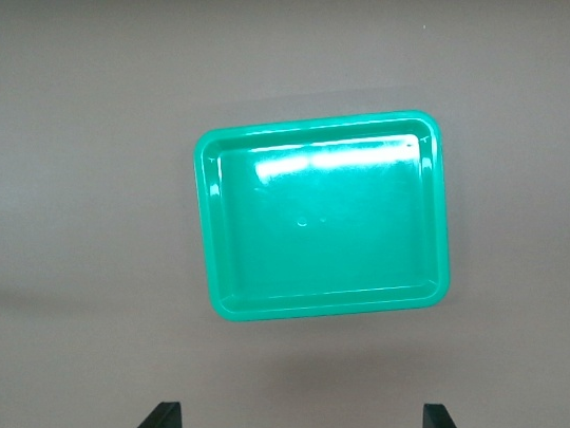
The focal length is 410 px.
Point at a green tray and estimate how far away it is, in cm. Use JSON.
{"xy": [326, 211], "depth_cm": 58.0}
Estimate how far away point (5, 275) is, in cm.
60.7
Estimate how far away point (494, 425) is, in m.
0.602
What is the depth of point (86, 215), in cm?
59.3
